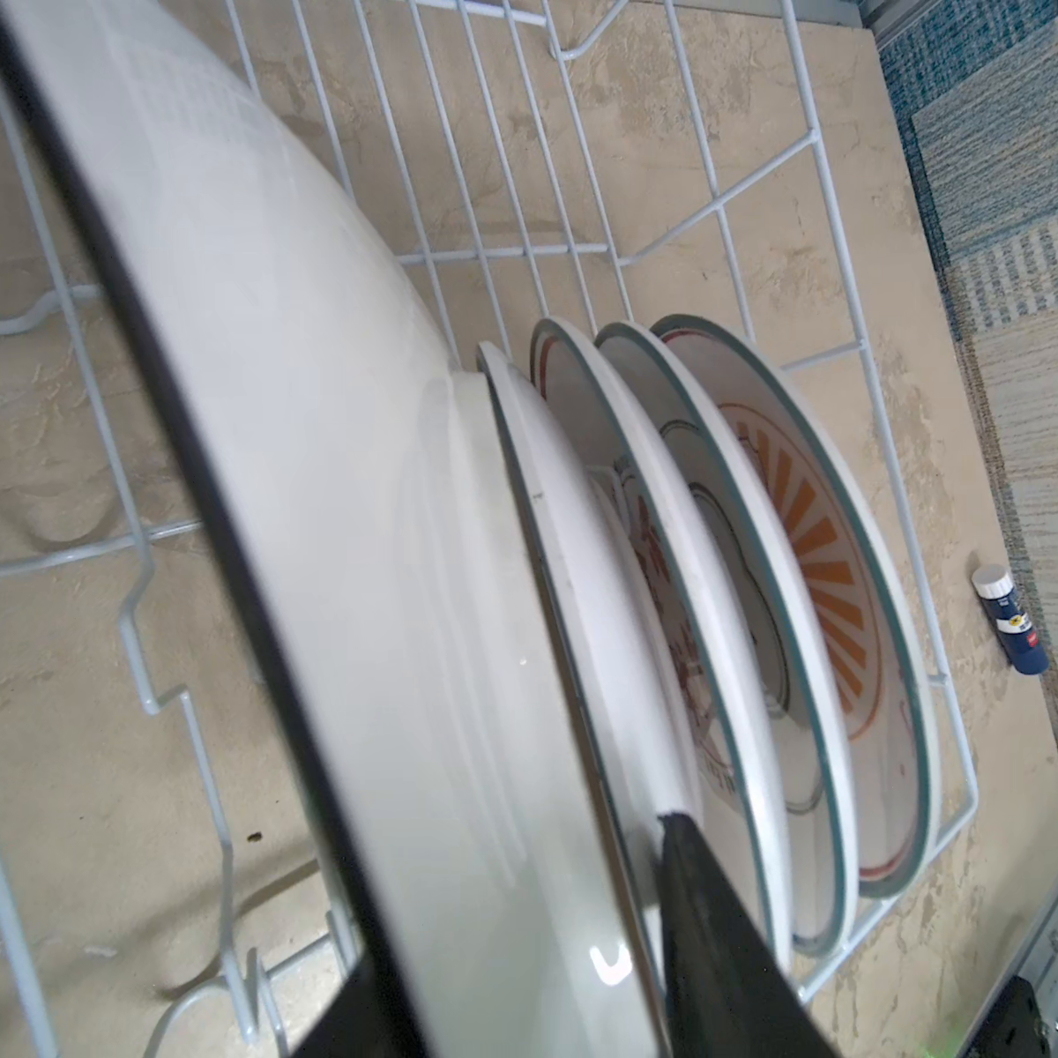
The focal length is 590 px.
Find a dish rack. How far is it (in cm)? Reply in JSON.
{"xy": [244, 979], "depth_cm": 21.9}
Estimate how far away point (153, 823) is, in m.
0.210
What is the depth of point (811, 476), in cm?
14.5
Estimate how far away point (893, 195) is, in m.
0.491
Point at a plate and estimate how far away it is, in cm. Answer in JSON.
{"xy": [821, 501], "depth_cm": 14.4}
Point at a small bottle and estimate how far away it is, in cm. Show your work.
Position in the image: (997, 589)
Edge pixels: (985, 565), (1036, 674)
Span in pixels = √((1036 − 985)² + (674 − 565)²) = 120 px
Actual span ≈ 10.1 cm
Distance = focal length × actual span ÷ span in pixels = 590 × 10.1 ÷ 120 = 49.7 cm
